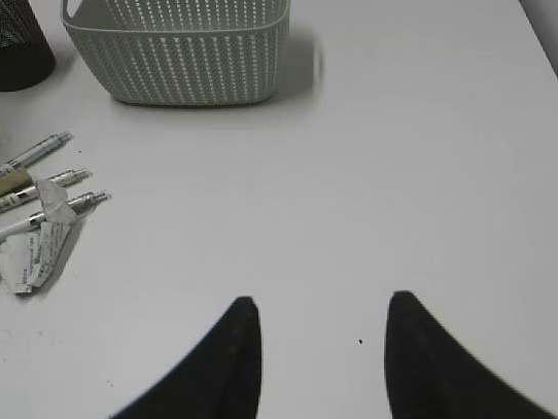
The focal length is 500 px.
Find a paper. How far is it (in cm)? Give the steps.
Location: (27, 254)
Edges: (9, 287), (65, 193)
Apparent size = √((65 − 9)² + (287 − 193)²) = 109 px
True size ≈ 9.3 cm
Depth = focal length × true size ÷ apparent size = 500 × 9.3 ÷ 109 = 42.7 cm
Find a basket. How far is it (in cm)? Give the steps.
Location: (155, 51)
Edges: (80, 53), (284, 53)
Apparent size = 284 − 80 = 204 px
True size ≈ 18.5 cm
Depth = focal length × true size ÷ apparent size = 500 × 18.5 ÷ 204 = 45.3 cm
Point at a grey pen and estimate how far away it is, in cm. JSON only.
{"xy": [71, 177], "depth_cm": 45.2}
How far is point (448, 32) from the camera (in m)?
0.594
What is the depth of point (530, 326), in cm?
36.7
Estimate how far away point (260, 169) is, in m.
0.461
